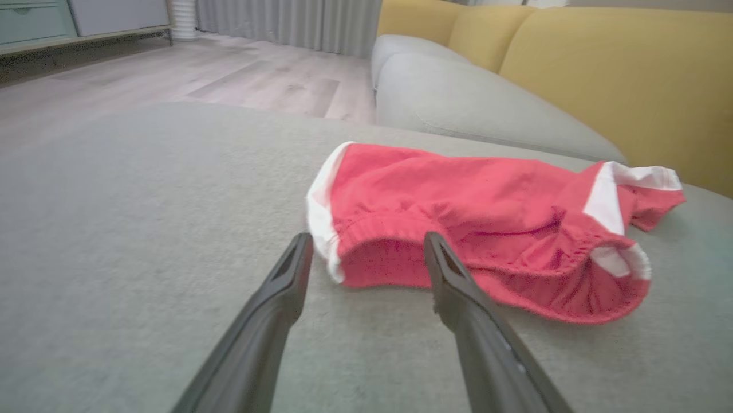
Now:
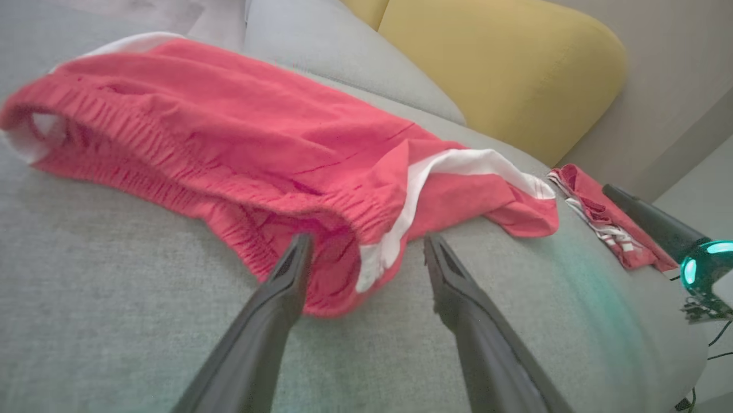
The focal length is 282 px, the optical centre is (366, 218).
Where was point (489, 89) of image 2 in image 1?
[656, 121]
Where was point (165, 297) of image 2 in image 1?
[440, 387]
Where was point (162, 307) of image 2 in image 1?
[441, 398]
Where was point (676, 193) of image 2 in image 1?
out of view
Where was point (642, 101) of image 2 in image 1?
out of view
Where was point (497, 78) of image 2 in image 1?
[665, 108]
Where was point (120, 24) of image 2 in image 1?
[325, 126]
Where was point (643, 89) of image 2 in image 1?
out of view
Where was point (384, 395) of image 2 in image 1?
out of view
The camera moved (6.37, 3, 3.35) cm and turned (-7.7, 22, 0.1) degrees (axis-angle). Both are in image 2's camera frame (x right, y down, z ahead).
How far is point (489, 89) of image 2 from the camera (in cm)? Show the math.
Same point in image 1: (656, 121)
Lens distortion: too large to triangulate
Depth by eye ≈ 75.8 cm
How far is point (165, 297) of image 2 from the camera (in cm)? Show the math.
Same point in image 1: (440, 387)
Lens distortion: small
Without the rotation = (440, 387) rotated by (7.7, -22, -0.1) degrees = (329, 336)
Disparity in x = 329 - 165 = 164 px
Pixels from centre = 329 - 366 = -37 px
Depth = (focal length × move right - pixels from centre × move ahead) / disparity = (282 × 6.37 - (-37) × 3.35) / 164 = (1796.34 - (-123.95)) / 164 = 1920.29 / 164 = 11.7 cm
